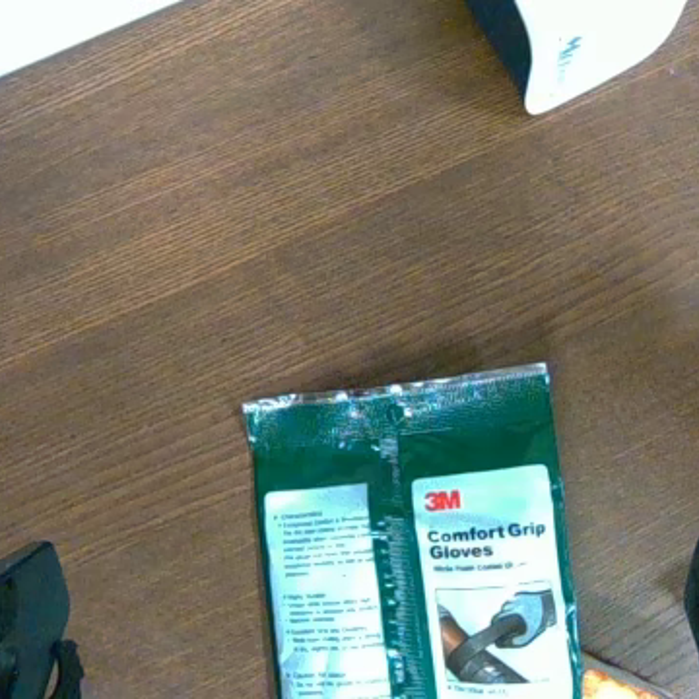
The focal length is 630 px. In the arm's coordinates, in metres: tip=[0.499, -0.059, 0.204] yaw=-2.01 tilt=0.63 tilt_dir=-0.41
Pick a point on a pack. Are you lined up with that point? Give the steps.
Pack: at (410, 486)
Going straight down, the gripper lands at: (385, 500)
Gap right in the picture ≈ 0.010 m
Gap up in the picture ≈ 0.006 m
Picture right, in the arm's axes = (cos(yaw), sin(yaw)) = (cos(-2.01), sin(-2.01)) = (-0.425, -0.905)
Picture up, in the arm's axes = (-sin(yaw), cos(yaw)) = (0.905, -0.425)
Move = gap right · picture right + gap up · picture up = 0.010 · (-0.425, -0.905) + 0.006 · (0.905, -0.425) = (0.001, -0.012) m
New position = tip + move = (0.499, -0.059) + (0.001, -0.012) = (0.500, -0.071) m
Length of the move = √(0.001² + (-0.012)²) = 0.012 m
Lined up (within 0.02 m)? 0.012 < 0.02, so yes
